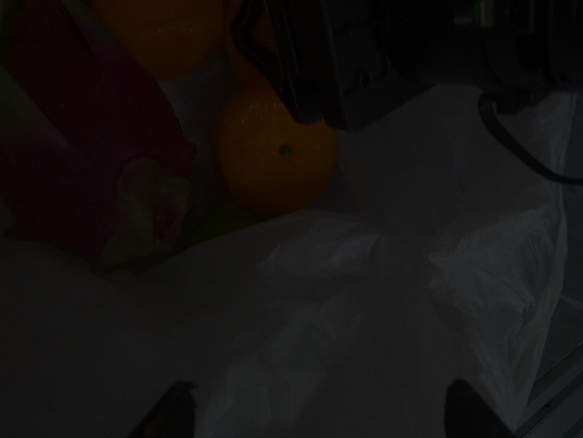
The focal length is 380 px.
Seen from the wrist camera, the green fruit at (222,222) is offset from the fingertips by 49mm to the left.
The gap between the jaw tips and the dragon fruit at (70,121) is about 143mm.
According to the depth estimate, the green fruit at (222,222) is 201mm from the camera.
